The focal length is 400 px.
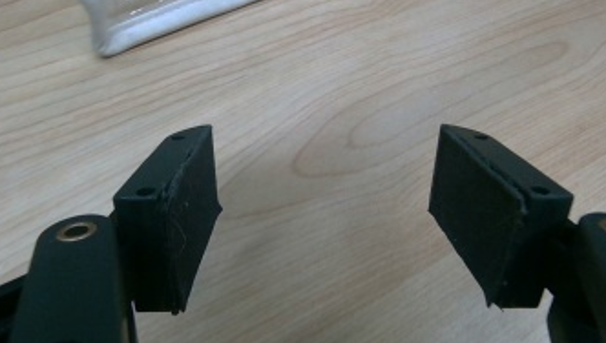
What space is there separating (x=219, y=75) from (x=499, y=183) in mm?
106

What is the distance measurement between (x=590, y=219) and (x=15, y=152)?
16.0 centimetres

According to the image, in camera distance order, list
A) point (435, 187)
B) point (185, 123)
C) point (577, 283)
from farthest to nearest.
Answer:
point (185, 123) > point (435, 187) > point (577, 283)

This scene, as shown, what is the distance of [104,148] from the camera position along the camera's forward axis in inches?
5.22

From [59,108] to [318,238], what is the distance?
102mm

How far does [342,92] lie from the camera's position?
0.481 ft

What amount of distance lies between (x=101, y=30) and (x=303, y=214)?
0.102 metres

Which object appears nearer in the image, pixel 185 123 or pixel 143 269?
pixel 143 269

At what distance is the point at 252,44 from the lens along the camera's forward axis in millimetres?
156

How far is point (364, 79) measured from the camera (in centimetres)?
15.0

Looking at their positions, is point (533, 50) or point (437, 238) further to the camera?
point (533, 50)

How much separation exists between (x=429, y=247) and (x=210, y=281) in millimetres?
66

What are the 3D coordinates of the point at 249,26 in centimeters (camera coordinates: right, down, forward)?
(-2.2, -5.9, 16.1)

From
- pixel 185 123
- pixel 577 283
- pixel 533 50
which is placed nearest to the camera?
pixel 577 283

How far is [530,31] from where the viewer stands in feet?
0.538

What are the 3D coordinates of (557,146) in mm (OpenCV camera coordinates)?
(89, -9, 138)

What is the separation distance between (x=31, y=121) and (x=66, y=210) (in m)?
0.039

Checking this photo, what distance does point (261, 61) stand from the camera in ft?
0.500

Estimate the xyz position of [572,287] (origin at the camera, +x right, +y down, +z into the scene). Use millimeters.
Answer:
(48, 21, 70)

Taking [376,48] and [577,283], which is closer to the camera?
[577,283]

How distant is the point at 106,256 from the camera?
2.57 inches

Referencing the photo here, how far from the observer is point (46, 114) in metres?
0.138

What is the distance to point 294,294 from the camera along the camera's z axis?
113mm
